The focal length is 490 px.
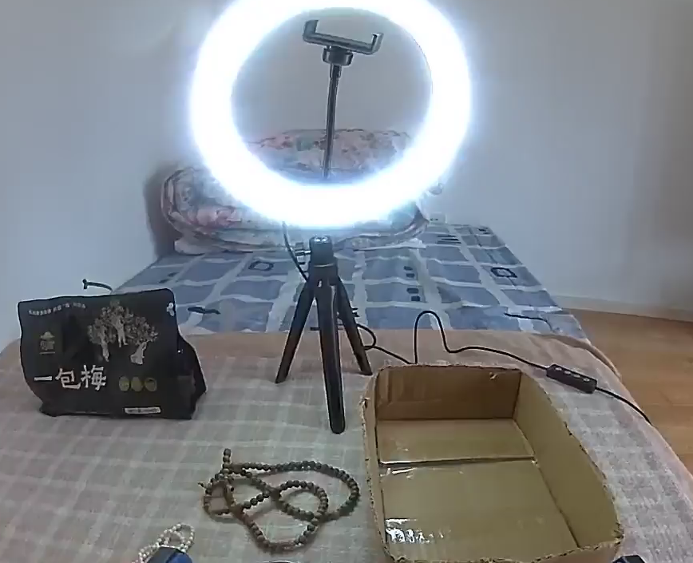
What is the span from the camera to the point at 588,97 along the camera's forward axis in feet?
5.268

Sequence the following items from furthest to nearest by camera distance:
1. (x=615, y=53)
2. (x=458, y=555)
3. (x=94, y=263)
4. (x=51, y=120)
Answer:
(x=615, y=53) > (x=94, y=263) > (x=51, y=120) > (x=458, y=555)

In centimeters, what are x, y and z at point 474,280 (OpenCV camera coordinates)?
(29.0, -0.7, 109.9)

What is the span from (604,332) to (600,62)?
1045 millimetres

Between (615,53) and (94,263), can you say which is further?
(615,53)

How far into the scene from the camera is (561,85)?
5.273ft

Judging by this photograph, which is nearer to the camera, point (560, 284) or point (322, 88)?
point (322, 88)

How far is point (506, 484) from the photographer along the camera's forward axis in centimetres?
39.8

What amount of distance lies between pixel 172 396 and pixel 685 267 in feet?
6.693

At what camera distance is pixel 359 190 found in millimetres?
490

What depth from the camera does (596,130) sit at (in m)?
1.640

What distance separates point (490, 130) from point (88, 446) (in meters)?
1.634

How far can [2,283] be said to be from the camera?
715 mm

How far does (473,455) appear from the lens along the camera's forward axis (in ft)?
1.443

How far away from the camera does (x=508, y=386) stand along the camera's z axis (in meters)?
0.494

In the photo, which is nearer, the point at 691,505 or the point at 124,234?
the point at 691,505

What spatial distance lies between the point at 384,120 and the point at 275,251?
68.3cm

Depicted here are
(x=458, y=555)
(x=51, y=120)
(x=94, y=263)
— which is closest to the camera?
(x=458, y=555)

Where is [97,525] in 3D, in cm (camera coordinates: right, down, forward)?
(-23.1, 20.0, 35.9)

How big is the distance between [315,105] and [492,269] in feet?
2.968

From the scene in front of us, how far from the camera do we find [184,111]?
1.497m

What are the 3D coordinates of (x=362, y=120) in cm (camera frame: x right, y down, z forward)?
(4.4, -58.2, 169.4)

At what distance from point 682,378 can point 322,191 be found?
1393 millimetres
